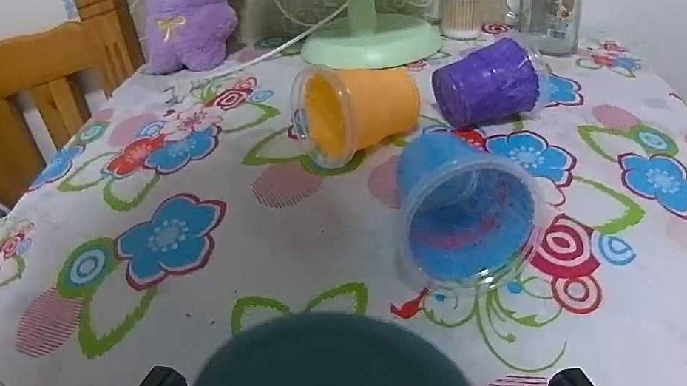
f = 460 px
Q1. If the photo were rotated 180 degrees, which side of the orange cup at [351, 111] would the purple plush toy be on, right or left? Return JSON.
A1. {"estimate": "right"}

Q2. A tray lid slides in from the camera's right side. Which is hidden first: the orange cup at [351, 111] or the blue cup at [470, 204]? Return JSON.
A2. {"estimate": "the blue cup"}

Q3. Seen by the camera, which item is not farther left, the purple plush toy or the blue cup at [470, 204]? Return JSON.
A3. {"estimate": "the blue cup"}

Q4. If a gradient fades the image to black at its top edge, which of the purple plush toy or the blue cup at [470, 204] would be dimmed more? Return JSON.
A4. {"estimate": "the purple plush toy"}

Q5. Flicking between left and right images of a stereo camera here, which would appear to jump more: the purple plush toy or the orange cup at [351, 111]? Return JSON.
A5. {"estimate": "the orange cup"}

